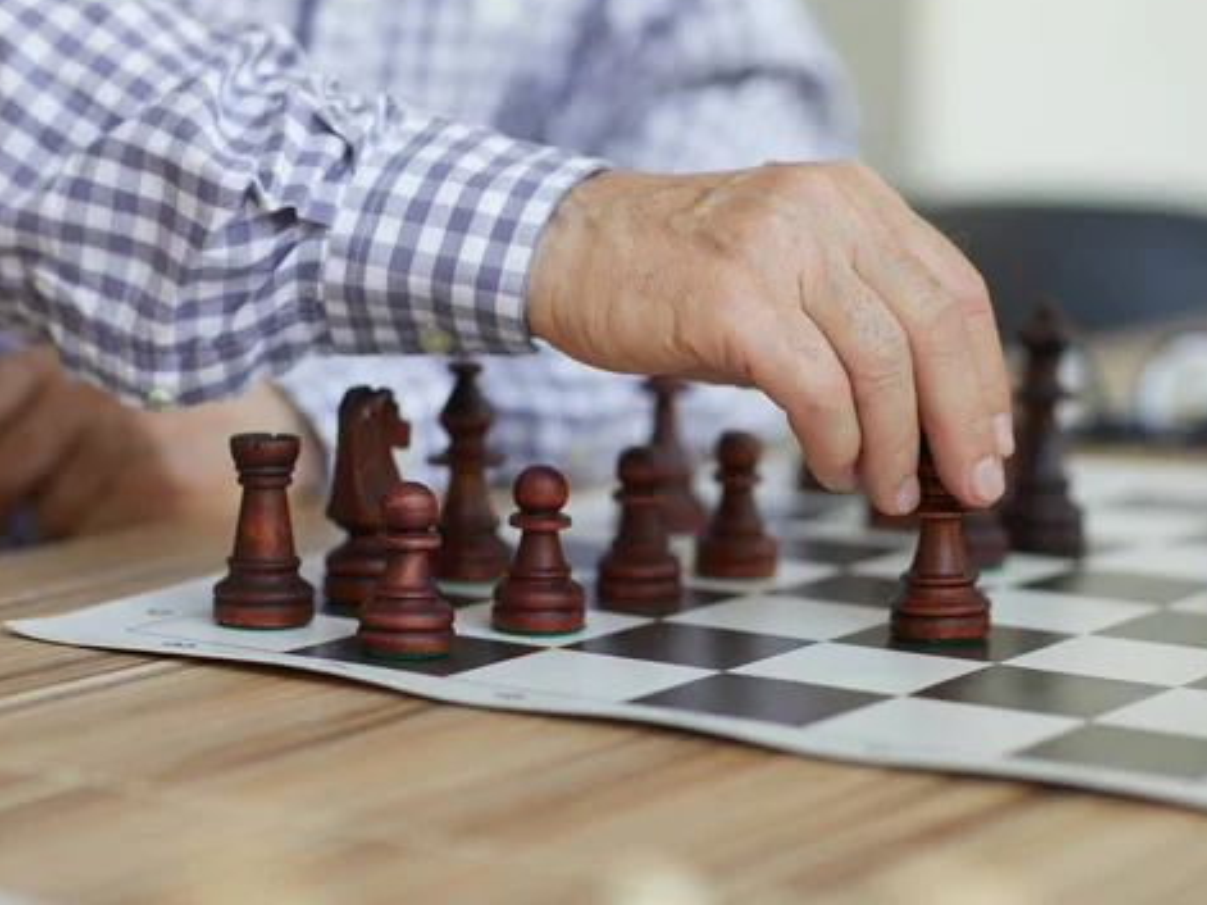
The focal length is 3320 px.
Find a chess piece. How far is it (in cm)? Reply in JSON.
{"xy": [1041, 449], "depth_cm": 119.5}
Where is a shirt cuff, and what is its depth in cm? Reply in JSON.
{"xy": [442, 242], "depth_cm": 106.4}
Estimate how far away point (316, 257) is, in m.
1.087
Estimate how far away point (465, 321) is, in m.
1.074
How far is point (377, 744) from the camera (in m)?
0.855
